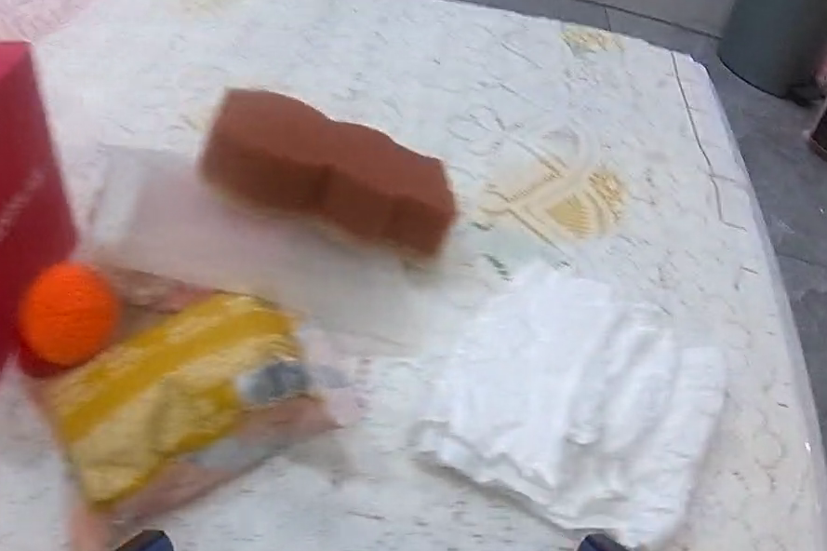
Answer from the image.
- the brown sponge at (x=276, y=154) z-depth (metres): 0.280
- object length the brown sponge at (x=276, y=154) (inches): 4.4
